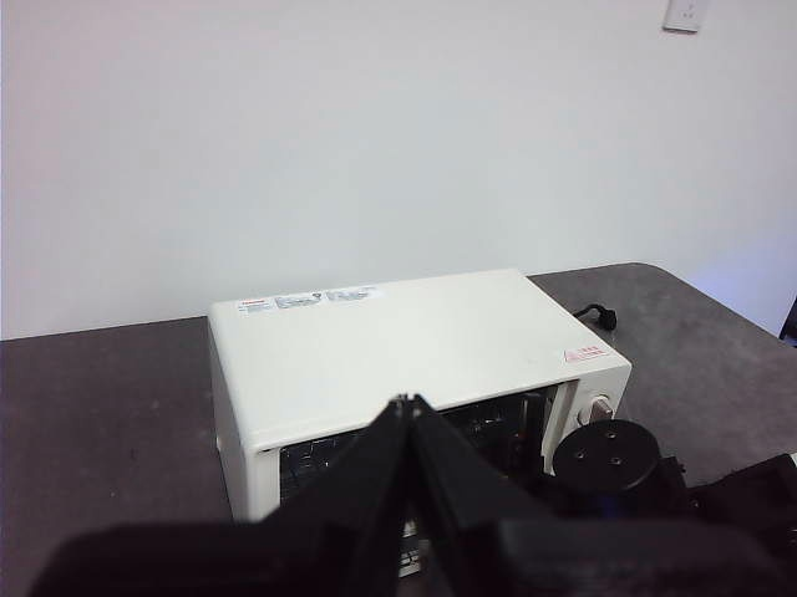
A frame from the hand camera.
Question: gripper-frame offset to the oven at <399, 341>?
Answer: left 0.9 centimeters, then down 15.1 centimeters, then forward 37.6 centimeters

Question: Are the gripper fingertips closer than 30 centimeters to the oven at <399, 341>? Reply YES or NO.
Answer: NO

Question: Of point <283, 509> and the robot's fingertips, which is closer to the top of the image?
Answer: the robot's fingertips

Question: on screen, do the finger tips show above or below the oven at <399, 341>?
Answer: below

